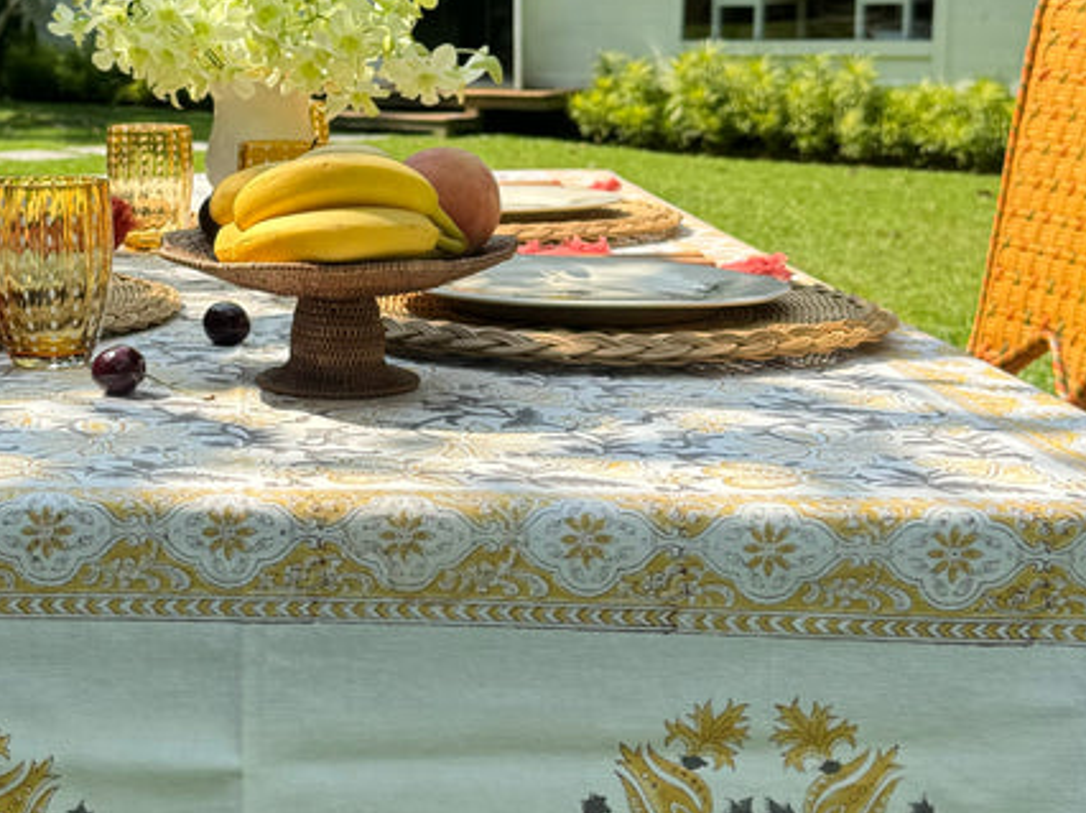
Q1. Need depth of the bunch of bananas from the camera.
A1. 1.65 metres

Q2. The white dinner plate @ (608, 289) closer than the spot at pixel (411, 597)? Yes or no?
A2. no

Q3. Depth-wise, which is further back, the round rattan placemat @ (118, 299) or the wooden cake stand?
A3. the round rattan placemat

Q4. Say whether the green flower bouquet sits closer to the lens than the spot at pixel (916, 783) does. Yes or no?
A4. no

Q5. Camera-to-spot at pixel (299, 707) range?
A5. 1.46 metres

